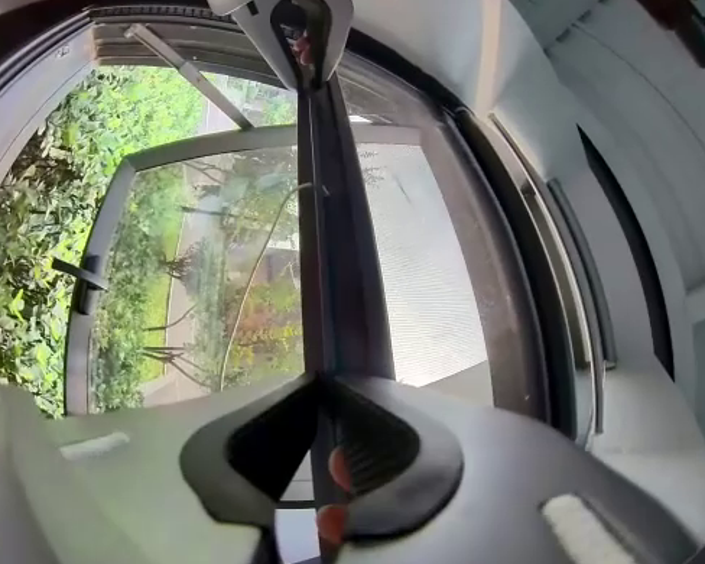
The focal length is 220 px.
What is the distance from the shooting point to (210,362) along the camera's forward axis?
0.921 ft

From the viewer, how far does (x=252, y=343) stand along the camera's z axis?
302 millimetres

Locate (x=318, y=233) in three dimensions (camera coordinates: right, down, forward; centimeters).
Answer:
(-1.9, -2.7, 12.0)

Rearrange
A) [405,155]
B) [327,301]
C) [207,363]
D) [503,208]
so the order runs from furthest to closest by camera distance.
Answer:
[405,155] > [503,208] > [207,363] > [327,301]

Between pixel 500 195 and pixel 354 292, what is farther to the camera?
pixel 500 195

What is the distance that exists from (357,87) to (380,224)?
0.28m

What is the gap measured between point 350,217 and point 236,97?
17.27 inches

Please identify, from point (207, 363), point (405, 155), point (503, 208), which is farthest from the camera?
point (405, 155)

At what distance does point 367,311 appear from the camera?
0.12 m

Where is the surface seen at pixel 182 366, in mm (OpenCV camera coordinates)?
(-256, 136, 268)

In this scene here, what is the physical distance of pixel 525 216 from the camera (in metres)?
0.33

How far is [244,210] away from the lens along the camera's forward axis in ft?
1.14

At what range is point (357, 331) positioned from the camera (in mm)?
113

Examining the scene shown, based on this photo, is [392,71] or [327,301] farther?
[392,71]

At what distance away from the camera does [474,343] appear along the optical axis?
352 mm

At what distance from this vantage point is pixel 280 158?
1.309 feet

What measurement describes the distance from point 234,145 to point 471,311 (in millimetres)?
589

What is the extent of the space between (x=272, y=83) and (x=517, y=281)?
56.8 centimetres

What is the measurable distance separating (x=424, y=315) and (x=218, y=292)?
1.097 feet

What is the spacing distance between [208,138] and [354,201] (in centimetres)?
48.3

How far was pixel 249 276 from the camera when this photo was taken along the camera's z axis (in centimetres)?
32.4

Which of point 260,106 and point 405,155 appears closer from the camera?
point 260,106

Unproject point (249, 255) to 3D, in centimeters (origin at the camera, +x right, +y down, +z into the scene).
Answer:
(-17.0, -4.3, 33.2)
